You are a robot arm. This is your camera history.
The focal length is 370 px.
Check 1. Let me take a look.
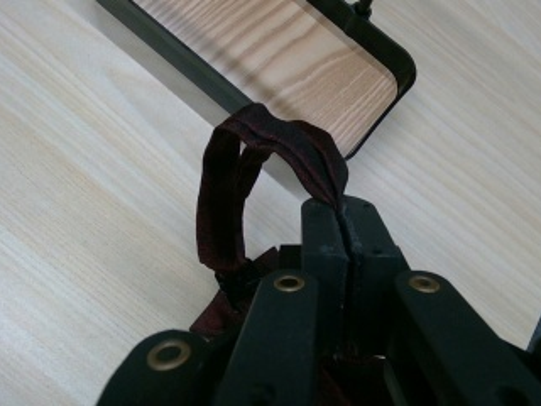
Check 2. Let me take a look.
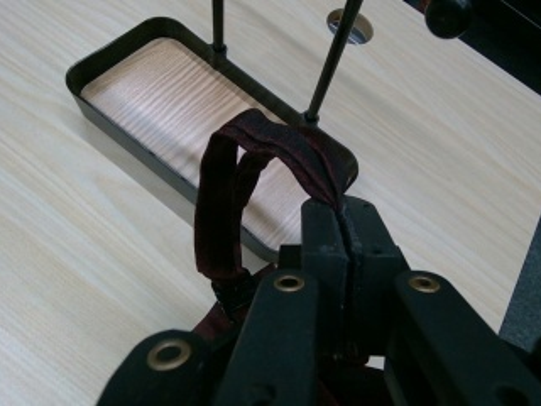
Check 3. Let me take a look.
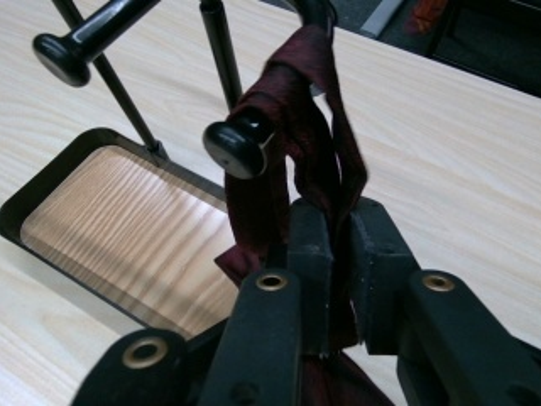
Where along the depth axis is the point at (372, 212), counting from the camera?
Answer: 9.2 centimeters.
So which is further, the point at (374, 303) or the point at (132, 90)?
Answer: The point at (132, 90).
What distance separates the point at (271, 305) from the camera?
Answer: 6.3 centimeters.
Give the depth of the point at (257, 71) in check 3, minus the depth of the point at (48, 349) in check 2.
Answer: 13.0 centimeters.
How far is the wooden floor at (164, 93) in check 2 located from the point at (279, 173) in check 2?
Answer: 10.8 centimeters.
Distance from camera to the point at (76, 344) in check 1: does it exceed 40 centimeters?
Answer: No.
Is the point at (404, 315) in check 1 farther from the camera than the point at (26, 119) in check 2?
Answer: No.
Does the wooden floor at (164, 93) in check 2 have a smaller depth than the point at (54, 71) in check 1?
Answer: No.
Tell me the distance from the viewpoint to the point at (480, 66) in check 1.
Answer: 26.8 centimeters.
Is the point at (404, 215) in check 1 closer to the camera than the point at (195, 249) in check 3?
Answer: Yes.
